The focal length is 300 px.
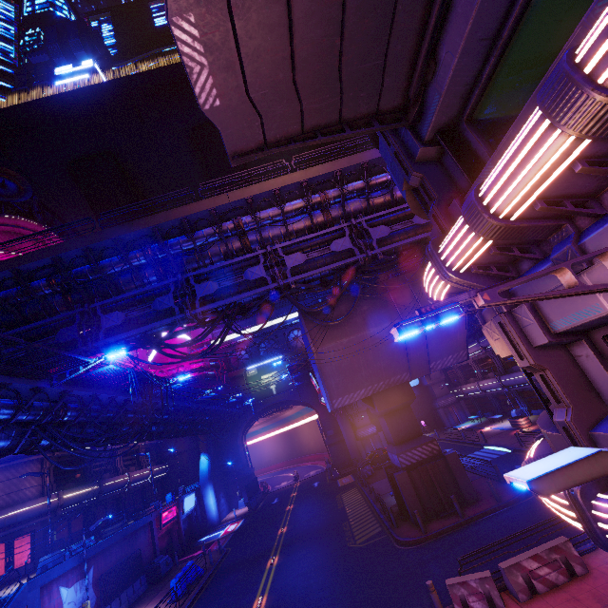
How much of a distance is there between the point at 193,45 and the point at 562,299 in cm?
687

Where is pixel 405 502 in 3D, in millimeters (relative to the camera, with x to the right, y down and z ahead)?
(5965, 11677, 17922)

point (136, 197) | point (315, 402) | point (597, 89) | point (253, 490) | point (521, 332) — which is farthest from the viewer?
point (136, 197)

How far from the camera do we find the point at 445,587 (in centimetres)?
1177

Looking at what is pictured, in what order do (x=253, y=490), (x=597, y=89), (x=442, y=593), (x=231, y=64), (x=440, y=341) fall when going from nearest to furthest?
(x=597, y=89)
(x=231, y=64)
(x=442, y=593)
(x=440, y=341)
(x=253, y=490)

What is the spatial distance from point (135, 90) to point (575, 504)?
258 feet

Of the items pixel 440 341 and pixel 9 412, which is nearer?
pixel 9 412

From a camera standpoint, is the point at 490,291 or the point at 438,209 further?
the point at 438,209

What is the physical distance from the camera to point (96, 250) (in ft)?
51.5

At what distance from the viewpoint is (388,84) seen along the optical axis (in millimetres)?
6148

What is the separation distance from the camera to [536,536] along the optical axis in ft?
42.0

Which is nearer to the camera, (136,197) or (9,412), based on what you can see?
(9,412)

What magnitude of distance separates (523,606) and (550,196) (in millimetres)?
12476

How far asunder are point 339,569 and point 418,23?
2179cm

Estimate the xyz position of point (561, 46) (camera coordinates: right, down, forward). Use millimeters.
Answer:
(3652, -3652, 4305)

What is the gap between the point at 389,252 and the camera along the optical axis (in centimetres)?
1742

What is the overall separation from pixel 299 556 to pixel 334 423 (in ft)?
89.9

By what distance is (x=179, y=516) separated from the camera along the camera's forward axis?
32188 mm

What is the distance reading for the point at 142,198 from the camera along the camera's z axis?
2781 inches

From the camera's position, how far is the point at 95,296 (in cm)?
1661

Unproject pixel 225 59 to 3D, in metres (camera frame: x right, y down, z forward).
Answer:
(-1.25, -3.91, 4.86)

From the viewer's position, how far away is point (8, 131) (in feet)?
184

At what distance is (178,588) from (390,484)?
15.4m
